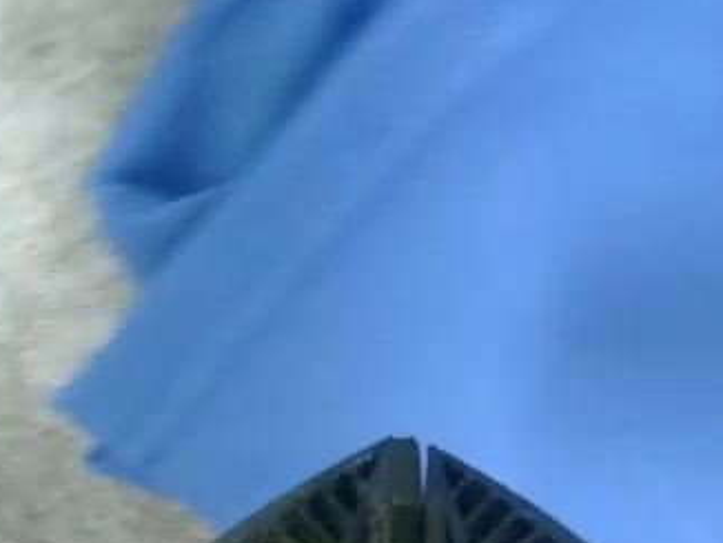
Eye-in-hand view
The segment joining the blue shirt near (686, 154) and the surface at (202, 138) has a length of 0.082 m.
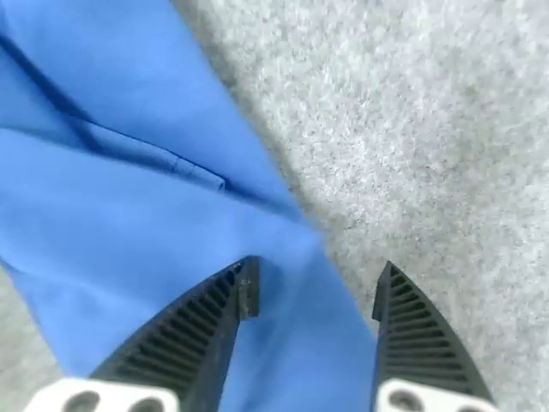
The segment joining the blue shirt near (112, 196) and the surface at (53, 99) has a length of 0.038 m.
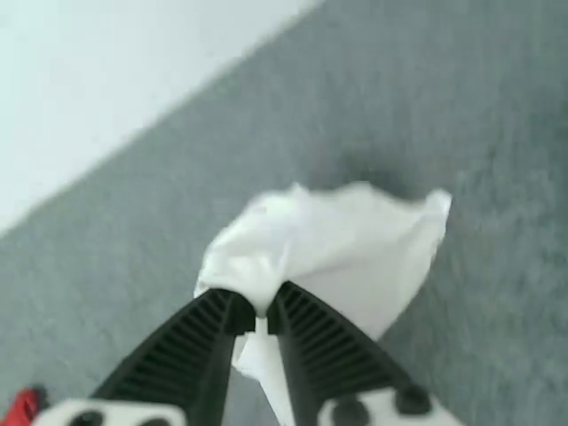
The segment joining the surface at (80, 265) and the surface at (401, 107) has a length of 0.373 m.
